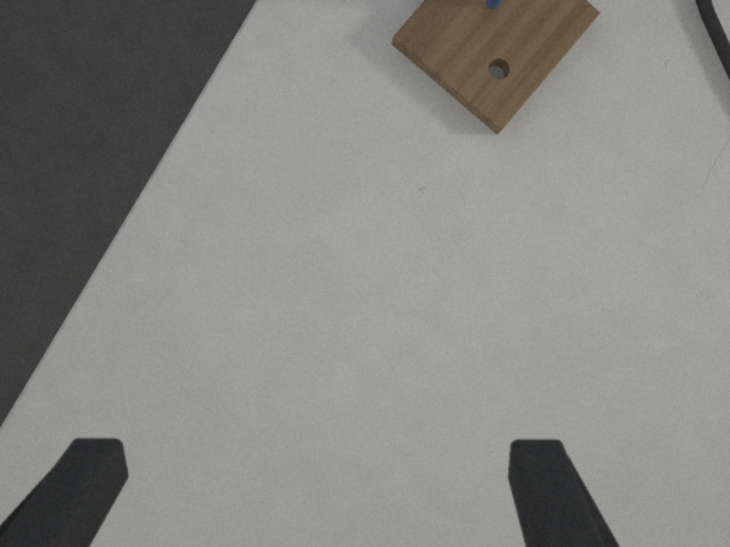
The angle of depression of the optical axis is 86 deg.
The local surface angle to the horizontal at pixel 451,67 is 0 deg.
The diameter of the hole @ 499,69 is 0.010m.
